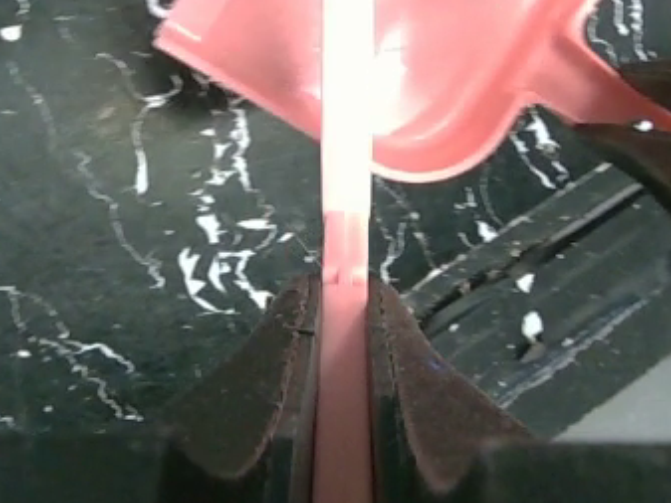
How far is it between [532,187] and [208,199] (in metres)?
0.169

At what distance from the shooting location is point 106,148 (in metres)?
0.310

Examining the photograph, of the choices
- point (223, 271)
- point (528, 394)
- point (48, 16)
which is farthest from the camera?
point (528, 394)

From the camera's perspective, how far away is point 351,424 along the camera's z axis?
0.114 m

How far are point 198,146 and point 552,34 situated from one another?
0.486 ft

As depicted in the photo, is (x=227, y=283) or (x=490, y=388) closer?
(x=227, y=283)

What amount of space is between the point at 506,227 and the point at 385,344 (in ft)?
1.013

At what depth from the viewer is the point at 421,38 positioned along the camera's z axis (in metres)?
0.299

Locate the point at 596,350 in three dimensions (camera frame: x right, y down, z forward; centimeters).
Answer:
(15.6, 5.9, 46.5)

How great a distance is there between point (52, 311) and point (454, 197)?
191mm

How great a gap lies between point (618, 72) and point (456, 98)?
0.203ft

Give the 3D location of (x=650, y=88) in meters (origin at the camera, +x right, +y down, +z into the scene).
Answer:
(0.114, -0.059, 0.275)

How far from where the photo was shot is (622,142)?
0.862ft

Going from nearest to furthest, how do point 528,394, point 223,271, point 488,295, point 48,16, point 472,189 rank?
point 48,16 < point 223,271 < point 472,189 < point 488,295 < point 528,394

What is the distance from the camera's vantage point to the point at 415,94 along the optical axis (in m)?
0.306

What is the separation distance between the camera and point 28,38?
11.13 inches

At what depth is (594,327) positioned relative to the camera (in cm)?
45.8

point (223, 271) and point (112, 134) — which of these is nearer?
point (112, 134)

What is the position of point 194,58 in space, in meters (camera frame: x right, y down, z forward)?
(-0.049, -0.068, 0.271)

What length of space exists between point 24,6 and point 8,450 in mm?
280

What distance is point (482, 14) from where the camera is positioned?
301 millimetres

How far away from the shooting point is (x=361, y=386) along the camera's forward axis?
118mm
